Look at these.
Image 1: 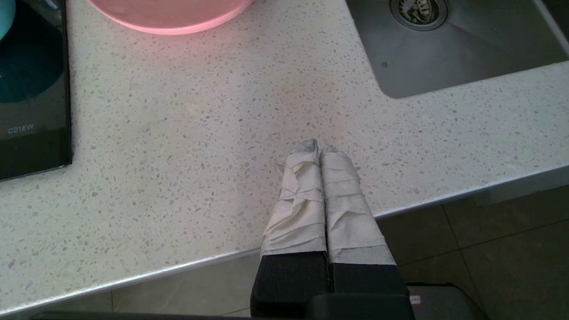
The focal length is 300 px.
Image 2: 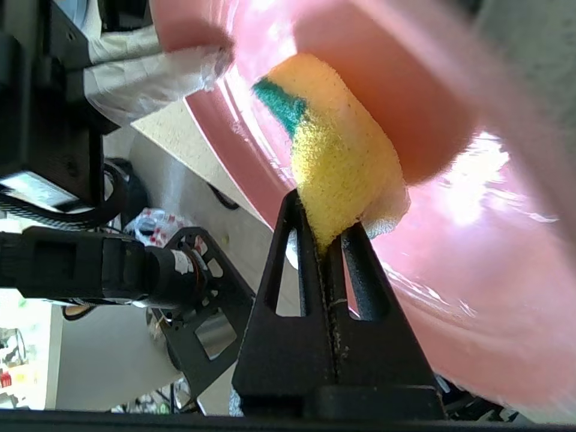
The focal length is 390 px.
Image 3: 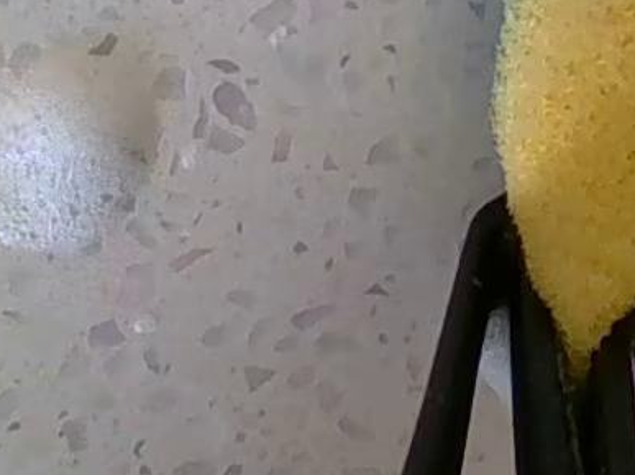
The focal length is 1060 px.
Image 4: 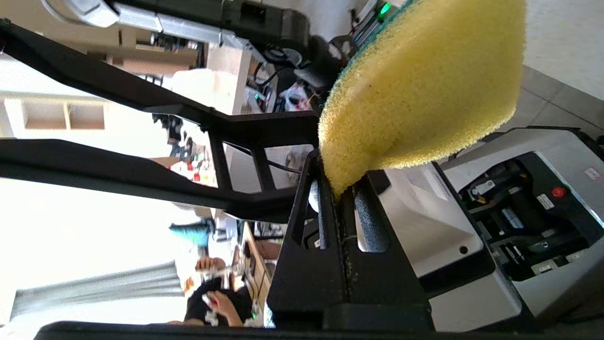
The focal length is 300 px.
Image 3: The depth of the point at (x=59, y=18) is 10.7 cm.
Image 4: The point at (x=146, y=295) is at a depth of 376.6 cm.
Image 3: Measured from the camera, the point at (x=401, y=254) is 12.7 cm away.
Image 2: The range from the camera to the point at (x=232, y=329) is 52.9 cm.
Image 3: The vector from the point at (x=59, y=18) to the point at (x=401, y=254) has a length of 4.6 cm.
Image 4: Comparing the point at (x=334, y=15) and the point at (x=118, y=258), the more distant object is the point at (x=118, y=258).
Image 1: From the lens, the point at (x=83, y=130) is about 26.1 cm away.
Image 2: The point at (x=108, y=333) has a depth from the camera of 172.7 cm.
